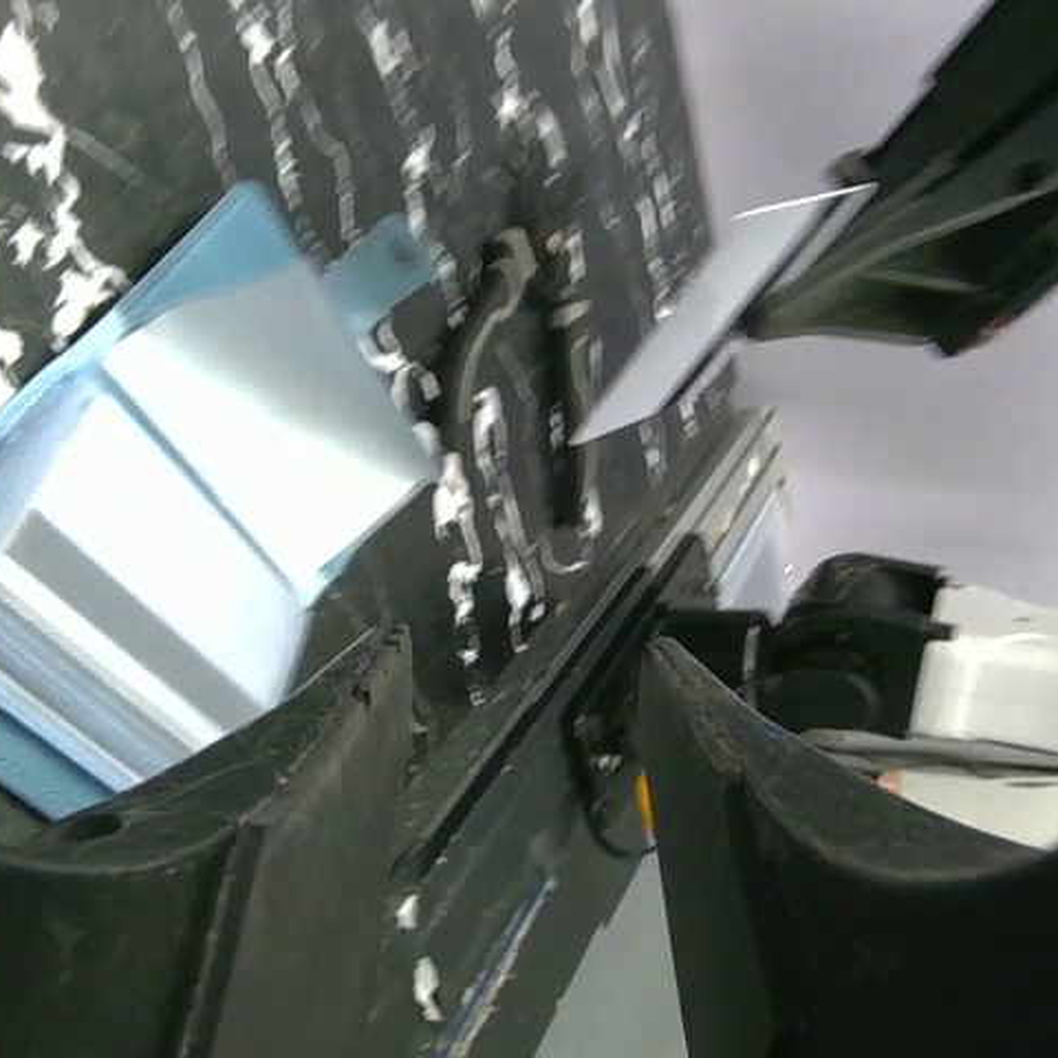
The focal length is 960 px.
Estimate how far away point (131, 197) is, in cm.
24.4
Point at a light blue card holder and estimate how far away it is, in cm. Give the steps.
Position in the image: (212, 397)
Edges: (36, 374), (303, 627)
Size in the image = √((303 − 36)² + (627 − 374)²) = 368 px
Physical size ≈ 9.6 cm
Depth = focal length × physical size / size in the image = 960 × 9.6 / 368 = 25.0 cm
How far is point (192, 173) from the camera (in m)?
0.262
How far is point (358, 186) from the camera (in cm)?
32.5
